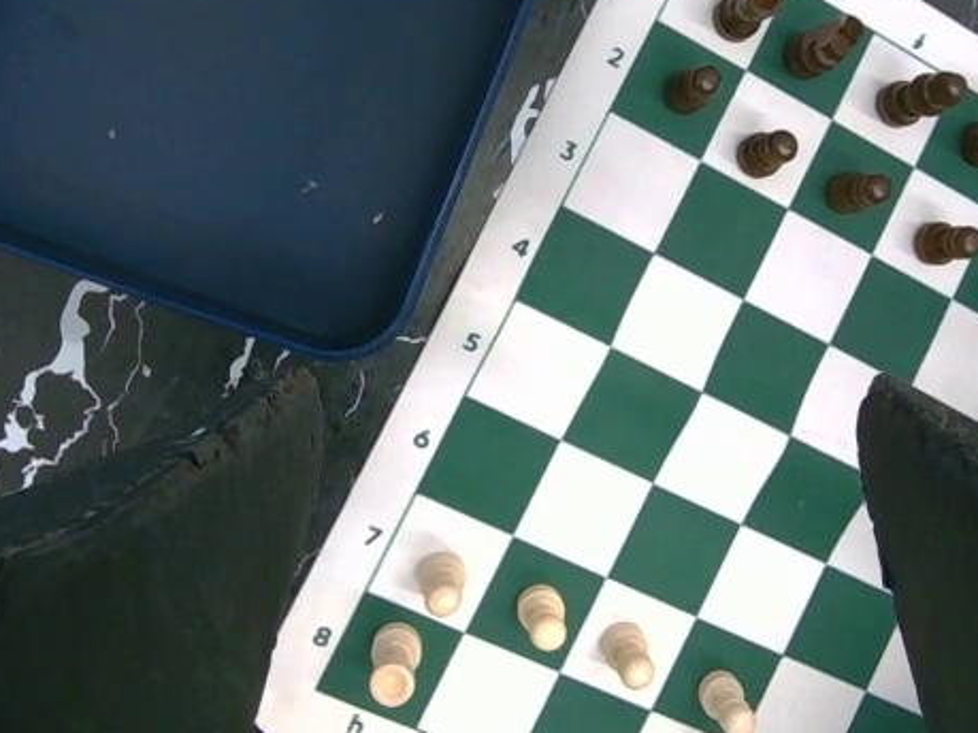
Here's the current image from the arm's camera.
Would the gripper have to move left or right to meet the dark blue tray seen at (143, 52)? Tell me briefly.
Answer:
Left, as far as I can tell.
Question for the scene: gripper goes 100 millimetres ahead in its facing direction — is the dark blue tray still beyond it? (Y/N)
Answer:
Y
whats the distance to the board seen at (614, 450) from the gripper fingers
Tell me briefly.
Answer:
180 millimetres away.
